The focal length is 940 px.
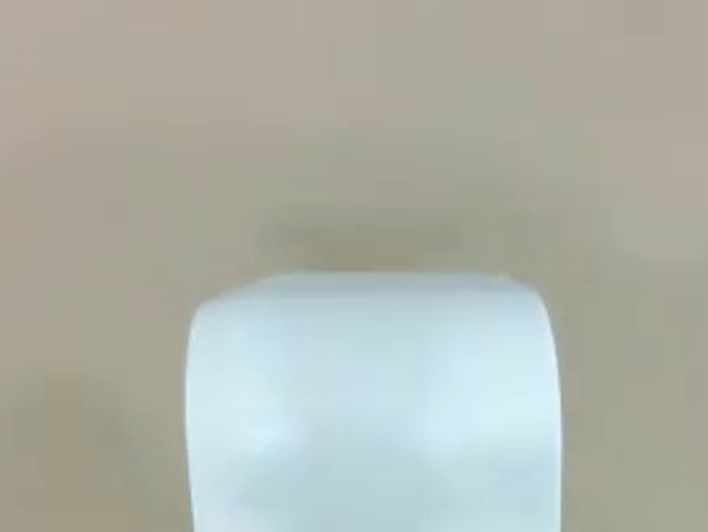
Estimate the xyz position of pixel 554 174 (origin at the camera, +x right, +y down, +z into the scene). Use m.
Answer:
(0.094, -0.045, 0.439)

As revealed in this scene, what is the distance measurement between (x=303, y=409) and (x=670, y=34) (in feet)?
1.241

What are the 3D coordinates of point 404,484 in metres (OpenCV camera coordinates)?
(0.006, 0.027, 0.115)

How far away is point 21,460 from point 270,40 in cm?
23.6

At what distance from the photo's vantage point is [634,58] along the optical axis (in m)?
0.434

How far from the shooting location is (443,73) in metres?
0.431

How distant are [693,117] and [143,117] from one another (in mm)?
261

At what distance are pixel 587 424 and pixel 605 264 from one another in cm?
8.1

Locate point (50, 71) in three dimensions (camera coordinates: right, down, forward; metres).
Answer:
(-0.141, -0.094, 0.422)

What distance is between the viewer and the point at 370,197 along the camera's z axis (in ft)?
1.434

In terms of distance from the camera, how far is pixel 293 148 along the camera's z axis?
0.433 m

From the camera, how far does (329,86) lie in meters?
0.430

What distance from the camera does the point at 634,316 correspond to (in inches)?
17.71

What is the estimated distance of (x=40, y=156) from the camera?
16.82 inches

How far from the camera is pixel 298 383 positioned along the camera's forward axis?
0.117 m

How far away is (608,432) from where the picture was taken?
45.7cm

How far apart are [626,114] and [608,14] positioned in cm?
4.9

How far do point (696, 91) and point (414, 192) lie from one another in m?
0.148
